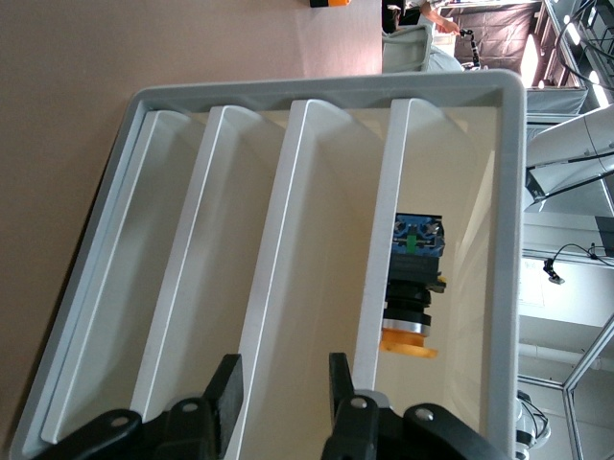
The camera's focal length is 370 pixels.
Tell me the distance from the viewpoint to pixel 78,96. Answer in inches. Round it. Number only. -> 10
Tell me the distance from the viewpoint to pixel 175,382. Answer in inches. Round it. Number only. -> 9
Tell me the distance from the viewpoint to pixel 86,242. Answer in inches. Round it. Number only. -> 10
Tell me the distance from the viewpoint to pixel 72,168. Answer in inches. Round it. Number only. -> 10
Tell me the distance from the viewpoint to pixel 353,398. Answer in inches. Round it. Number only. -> 5
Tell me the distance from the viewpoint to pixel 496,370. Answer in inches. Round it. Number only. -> 7
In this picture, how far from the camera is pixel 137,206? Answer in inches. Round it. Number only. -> 11
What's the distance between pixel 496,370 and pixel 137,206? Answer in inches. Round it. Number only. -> 10
